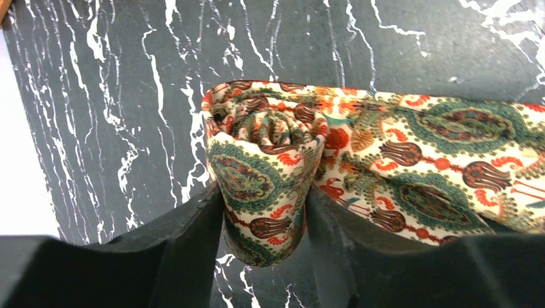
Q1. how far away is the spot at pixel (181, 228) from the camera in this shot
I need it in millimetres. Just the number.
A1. 85

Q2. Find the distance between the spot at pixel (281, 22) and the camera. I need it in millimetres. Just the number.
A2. 169

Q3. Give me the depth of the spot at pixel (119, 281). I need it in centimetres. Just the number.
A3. 5.0

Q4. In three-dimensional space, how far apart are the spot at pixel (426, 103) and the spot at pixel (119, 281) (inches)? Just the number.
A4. 5.4

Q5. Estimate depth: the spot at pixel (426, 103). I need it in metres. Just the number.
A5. 0.130

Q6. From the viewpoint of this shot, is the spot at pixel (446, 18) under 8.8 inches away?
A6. yes

